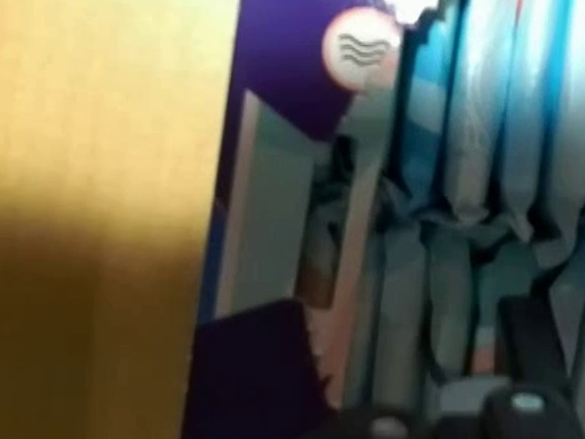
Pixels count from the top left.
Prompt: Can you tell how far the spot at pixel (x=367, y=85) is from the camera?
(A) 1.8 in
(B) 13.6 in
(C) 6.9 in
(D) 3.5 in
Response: C

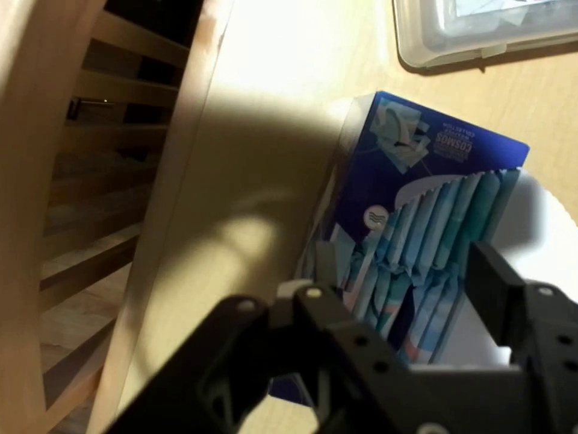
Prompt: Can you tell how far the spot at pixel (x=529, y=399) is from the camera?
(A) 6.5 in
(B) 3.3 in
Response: B

